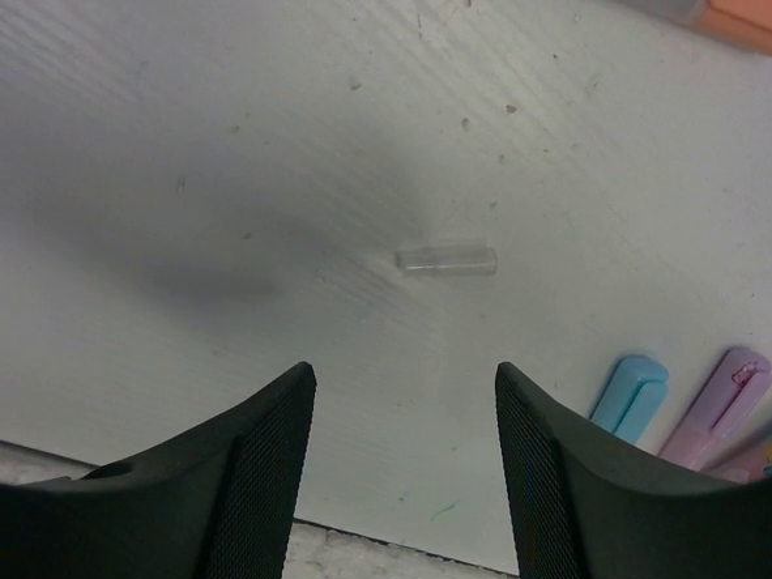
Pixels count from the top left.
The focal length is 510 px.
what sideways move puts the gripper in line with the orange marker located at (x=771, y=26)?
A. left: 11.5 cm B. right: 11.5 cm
B
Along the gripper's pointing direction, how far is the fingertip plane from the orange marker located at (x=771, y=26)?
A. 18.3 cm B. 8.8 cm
B
